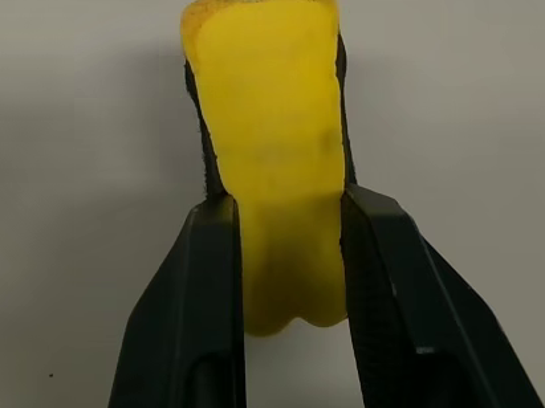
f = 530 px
Point x=417, y=318 sits 6.7 cm from the camera.
Point x=184, y=329 sits 6.6 cm from the camera.
Point x=203, y=107 sits 10.2 cm from the camera.
Point x=215, y=204 sits 9.1 cm from the camera.
Point x=389, y=236 sits 7.7 cm from the camera.
